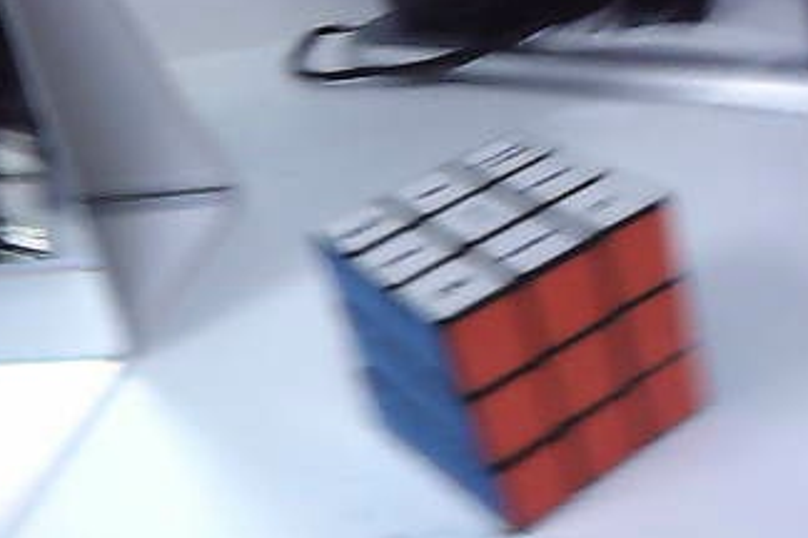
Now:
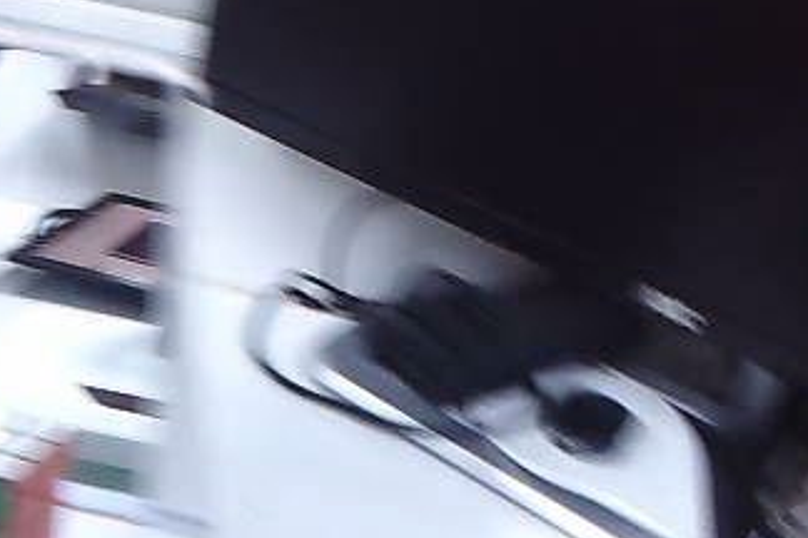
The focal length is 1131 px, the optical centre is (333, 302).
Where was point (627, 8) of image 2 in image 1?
out of view
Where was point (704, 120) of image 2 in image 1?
out of view
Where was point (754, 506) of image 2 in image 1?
out of view
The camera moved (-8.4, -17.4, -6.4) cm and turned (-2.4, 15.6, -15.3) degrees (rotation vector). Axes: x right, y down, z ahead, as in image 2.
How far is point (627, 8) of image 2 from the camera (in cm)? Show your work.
In image 1: out of view, so can't triangulate
Depth by eye ≈ 44.2 cm
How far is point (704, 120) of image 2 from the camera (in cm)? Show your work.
In image 1: out of view, so can't triangulate
Depth by eye ≈ 44.0 cm
